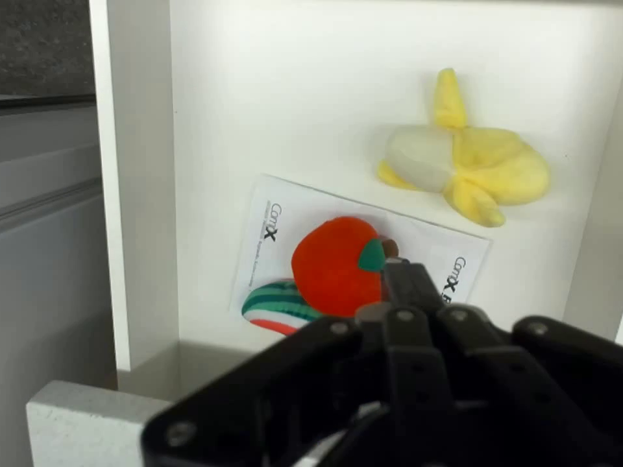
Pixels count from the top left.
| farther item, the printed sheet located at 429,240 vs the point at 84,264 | the point at 84,264 |
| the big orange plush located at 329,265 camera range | 364 millimeters |
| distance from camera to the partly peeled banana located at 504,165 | 341 millimeters |
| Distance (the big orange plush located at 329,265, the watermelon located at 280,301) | 72 millimeters |
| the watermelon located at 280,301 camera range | 413 millimeters |
